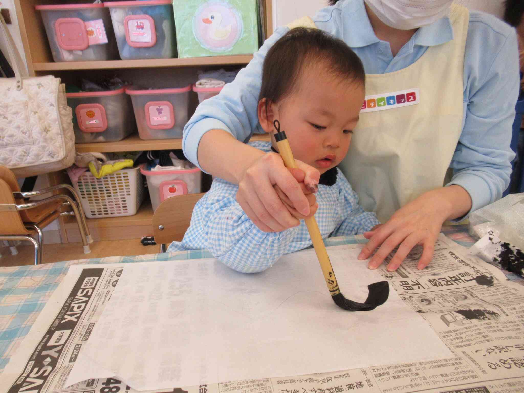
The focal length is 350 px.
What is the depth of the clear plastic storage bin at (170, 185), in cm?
174.0
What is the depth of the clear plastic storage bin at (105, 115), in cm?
169.4
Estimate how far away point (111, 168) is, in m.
1.685
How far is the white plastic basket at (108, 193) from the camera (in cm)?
181.5
